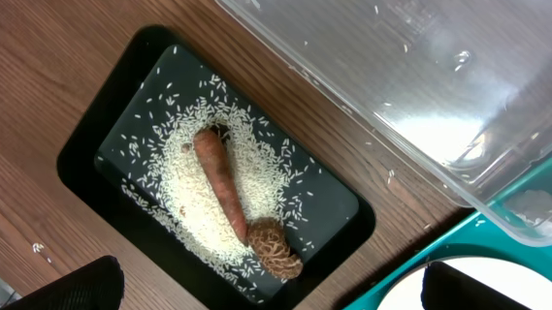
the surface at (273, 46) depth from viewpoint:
30cm.
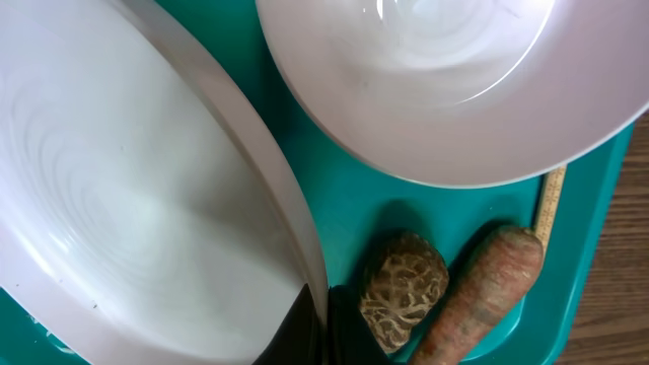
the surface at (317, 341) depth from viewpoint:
7cm.
